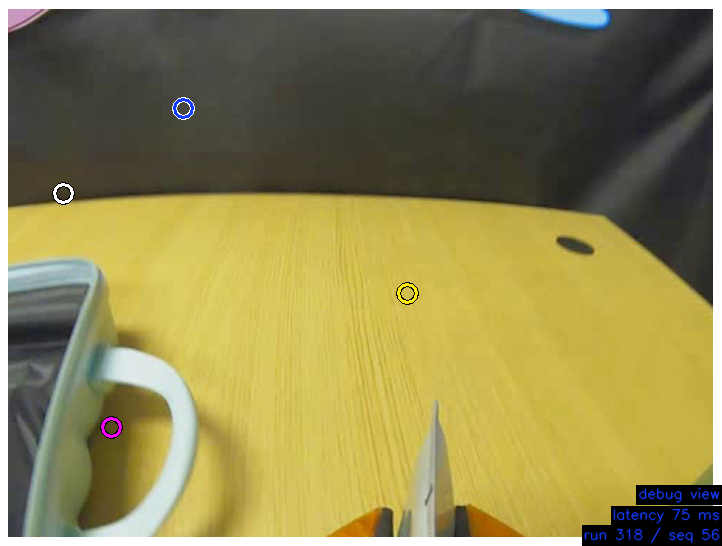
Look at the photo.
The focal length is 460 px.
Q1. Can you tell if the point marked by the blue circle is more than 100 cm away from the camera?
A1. Nope.

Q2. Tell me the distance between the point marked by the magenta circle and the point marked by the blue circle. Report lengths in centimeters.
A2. 46.3 cm or so.

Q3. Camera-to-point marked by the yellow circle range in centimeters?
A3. It's 41.0 cm away.

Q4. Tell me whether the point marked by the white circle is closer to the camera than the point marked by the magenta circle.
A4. Nope.

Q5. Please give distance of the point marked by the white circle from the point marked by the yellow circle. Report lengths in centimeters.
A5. Straight line: 54.5 cm.

